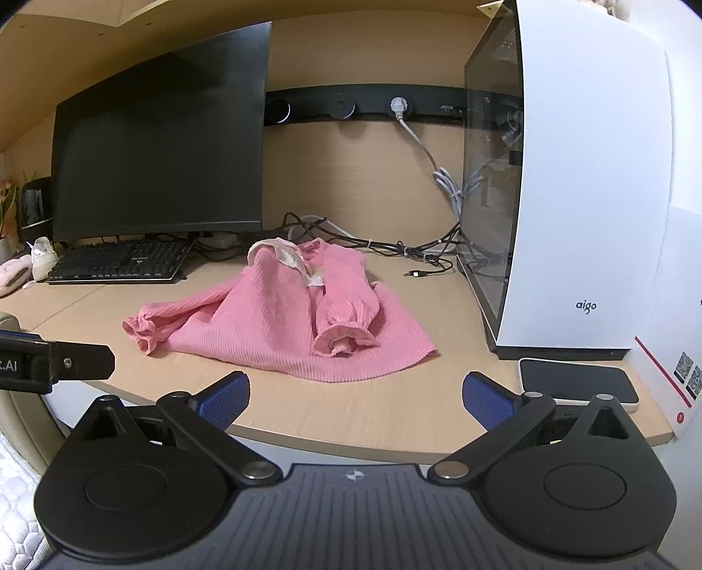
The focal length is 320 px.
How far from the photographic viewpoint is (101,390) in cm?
28.1

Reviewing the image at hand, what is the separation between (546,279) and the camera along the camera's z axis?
0.997 ft

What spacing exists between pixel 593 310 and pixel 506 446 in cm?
34.1

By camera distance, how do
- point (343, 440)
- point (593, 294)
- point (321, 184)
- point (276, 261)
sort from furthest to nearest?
point (321, 184) > point (276, 261) > point (593, 294) > point (343, 440)

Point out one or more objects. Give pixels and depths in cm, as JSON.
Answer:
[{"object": "phone", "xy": [579, 384], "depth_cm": 28.3}]

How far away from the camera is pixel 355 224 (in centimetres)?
73.6

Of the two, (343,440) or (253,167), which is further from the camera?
(253,167)

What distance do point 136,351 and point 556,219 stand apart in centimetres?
51.0

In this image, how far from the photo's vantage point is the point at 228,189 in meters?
0.544

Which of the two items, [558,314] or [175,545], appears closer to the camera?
[175,545]

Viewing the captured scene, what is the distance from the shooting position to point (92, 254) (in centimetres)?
60.0

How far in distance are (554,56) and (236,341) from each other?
0.439 metres

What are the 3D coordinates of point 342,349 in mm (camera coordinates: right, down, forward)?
(-15, 53, 339)

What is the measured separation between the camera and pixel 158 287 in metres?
0.544

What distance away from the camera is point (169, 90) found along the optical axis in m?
0.493

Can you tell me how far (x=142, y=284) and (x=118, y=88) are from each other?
1.613 feet

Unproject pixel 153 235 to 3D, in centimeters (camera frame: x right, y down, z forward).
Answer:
(-46.4, -14.4, 63.6)

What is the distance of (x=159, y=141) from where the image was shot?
0.529 metres
